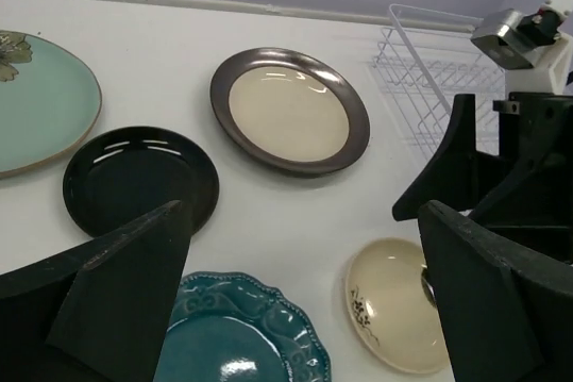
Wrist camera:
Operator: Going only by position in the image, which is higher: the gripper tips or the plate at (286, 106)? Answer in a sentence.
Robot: In the image, the plate at (286, 106) appears higher than the gripper tips.
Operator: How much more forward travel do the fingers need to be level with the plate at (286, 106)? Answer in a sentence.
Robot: Only counting the approach direction, the plate at (286, 106) is forward of the fingertip plane by 335 mm.
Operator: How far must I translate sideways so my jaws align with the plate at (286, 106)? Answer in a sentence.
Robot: Seen from the wrist camera, the plate at (286, 106) is offset from the fingertips by 40 mm left.
